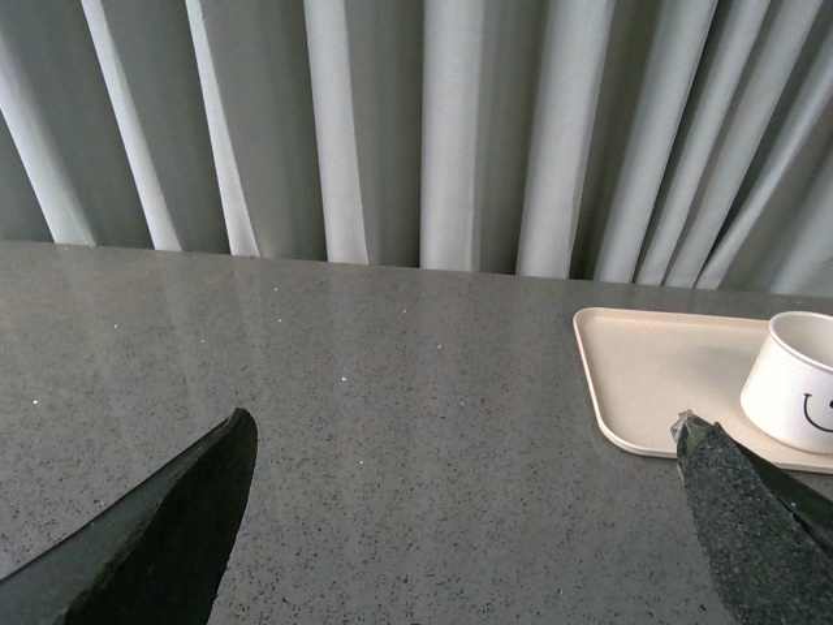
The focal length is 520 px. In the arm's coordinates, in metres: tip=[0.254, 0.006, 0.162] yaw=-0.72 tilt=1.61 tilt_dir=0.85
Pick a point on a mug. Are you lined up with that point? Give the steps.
Mug: pixel (794, 397)
Going straight down, the gripper lands: below the picture
Gap right in the picture: about 0.299 m
Gap up in the picture: about 0.255 m
Picture right, in the arm's axes = (cos(yaw), sin(yaw)) = (cos(-0.72), sin(-0.72)) = (0.752, -0.659)
Picture up, in the arm's axes = (-sin(yaw), cos(yaw)) = (0.659, 0.752)
Move = gap right * picture right + gap up * picture up = 0.299 * (0.752, -0.659) + 0.255 * (0.659, 0.752) = (0.393, -0.005) m
Goal = tip + move = (0.254, 0.006) + (0.393, -0.005) = (0.647, 0.001) m
Distance to move = sqrt(0.393^2 + (-0.005)^2) = 0.393 m
Lined up (within 0.02 m)? 0.393 >= 0.02, so no
